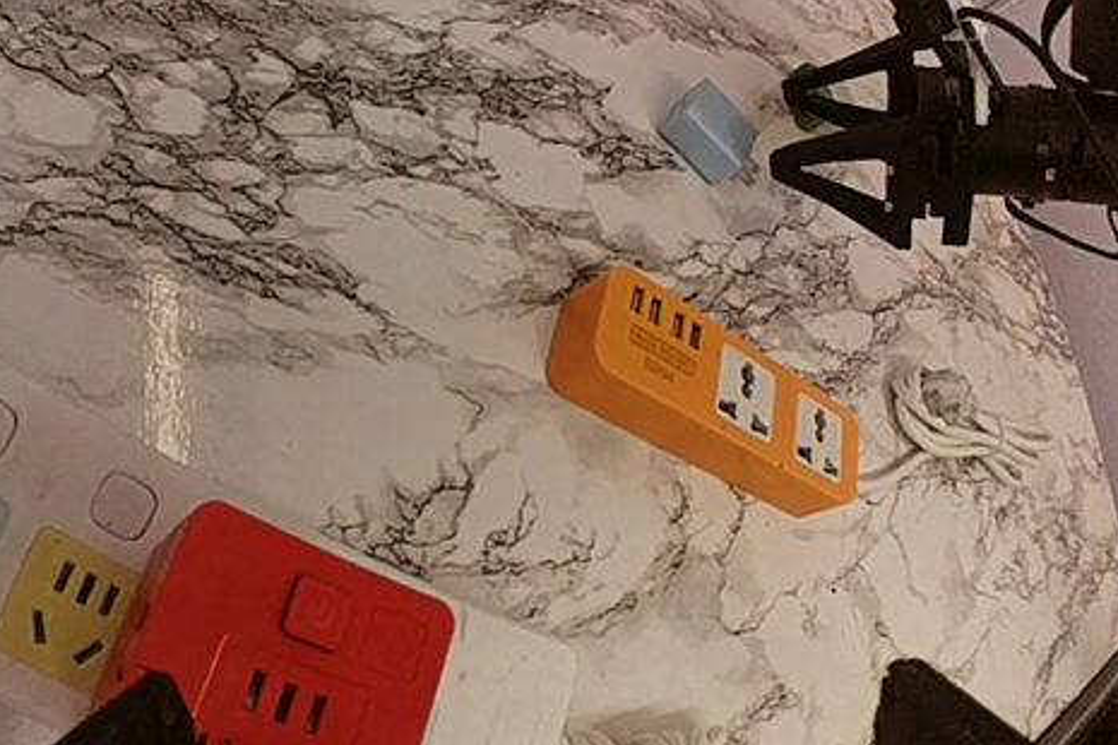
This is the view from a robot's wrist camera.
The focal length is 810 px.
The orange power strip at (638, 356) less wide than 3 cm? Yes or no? no
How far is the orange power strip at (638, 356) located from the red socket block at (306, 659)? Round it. It comes to 19 cm.
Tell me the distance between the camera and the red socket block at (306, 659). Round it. Roughly 14 cm from the viewpoint.
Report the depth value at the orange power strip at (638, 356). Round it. Maybe 30 cm.
